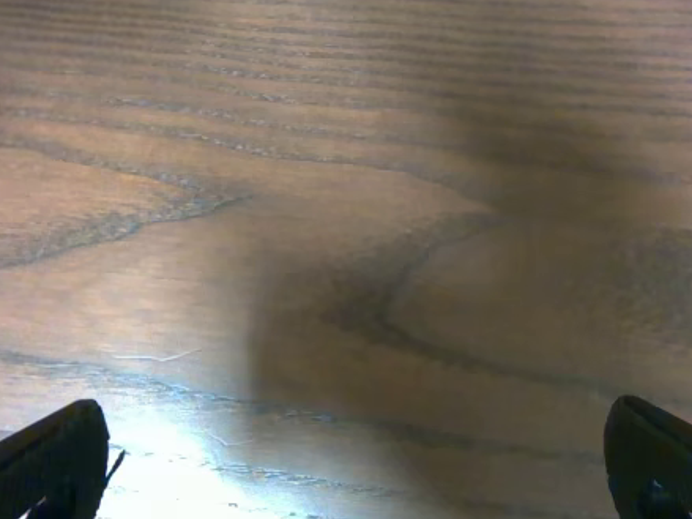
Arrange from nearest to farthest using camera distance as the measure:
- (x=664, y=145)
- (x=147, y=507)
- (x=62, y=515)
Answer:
(x=62, y=515) < (x=147, y=507) < (x=664, y=145)

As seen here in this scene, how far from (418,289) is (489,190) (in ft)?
0.132

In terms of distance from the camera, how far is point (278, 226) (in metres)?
0.163

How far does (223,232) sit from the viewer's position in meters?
0.163

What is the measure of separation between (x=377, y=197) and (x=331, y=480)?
87 millimetres

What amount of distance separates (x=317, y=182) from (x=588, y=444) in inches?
4.53

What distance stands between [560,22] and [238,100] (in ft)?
0.377

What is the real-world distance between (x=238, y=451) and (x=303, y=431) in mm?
20

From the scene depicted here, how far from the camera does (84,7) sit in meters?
0.176

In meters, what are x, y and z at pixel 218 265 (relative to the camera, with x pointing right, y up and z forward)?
(-0.040, -0.002, 0.161)

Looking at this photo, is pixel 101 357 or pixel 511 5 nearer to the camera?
pixel 101 357

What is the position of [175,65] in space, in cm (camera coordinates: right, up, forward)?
(-5.8, 6.6, 17.3)

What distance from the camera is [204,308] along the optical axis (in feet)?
0.520

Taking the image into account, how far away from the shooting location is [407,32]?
175 mm

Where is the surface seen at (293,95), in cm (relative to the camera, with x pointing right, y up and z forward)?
(-1.7, 5.5, 17.1)

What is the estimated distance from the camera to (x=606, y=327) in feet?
0.518

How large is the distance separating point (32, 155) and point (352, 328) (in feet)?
0.390

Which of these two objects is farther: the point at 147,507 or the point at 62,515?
the point at 147,507

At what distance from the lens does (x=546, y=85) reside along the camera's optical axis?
6.77 inches

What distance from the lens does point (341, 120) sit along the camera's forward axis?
169 millimetres

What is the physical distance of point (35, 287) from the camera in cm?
15.9

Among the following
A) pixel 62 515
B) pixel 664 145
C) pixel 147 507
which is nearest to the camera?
pixel 62 515
